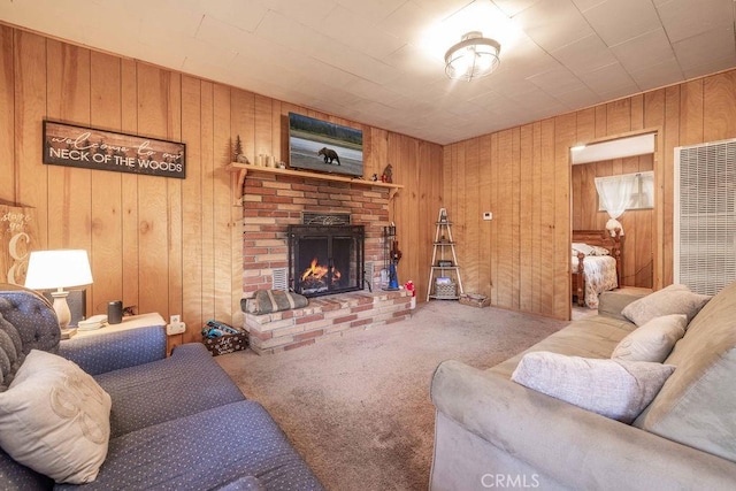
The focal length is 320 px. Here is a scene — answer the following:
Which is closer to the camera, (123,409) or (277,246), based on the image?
(123,409)

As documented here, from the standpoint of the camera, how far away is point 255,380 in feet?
7.64

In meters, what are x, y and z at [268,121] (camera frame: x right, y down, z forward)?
(-1.04, -1.30, 3.38)

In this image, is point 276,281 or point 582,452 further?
point 276,281

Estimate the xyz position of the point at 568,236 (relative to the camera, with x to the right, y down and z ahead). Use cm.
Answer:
(245, -11, 393)

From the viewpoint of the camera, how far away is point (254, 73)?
2.87 metres

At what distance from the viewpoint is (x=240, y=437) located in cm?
108

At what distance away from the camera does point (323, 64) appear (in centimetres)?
275

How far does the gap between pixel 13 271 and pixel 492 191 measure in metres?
4.91

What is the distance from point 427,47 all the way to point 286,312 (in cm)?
252

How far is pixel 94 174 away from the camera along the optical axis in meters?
2.53

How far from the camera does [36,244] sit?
230cm

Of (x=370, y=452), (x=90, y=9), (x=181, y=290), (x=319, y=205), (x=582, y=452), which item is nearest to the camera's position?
(x=582, y=452)

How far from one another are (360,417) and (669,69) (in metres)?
3.87

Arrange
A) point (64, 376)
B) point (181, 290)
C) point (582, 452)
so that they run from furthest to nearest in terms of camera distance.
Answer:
1. point (181, 290)
2. point (64, 376)
3. point (582, 452)

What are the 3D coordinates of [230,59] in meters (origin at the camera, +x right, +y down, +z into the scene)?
(-1.13, -1.54, 2.65)

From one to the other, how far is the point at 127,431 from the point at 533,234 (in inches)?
173

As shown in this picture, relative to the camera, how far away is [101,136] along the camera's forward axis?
254 cm

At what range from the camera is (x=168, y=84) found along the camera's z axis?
9.25ft

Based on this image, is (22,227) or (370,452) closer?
(370,452)

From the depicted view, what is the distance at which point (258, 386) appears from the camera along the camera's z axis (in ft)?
7.30

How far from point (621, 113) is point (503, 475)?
4038mm

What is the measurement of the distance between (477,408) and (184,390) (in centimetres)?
125
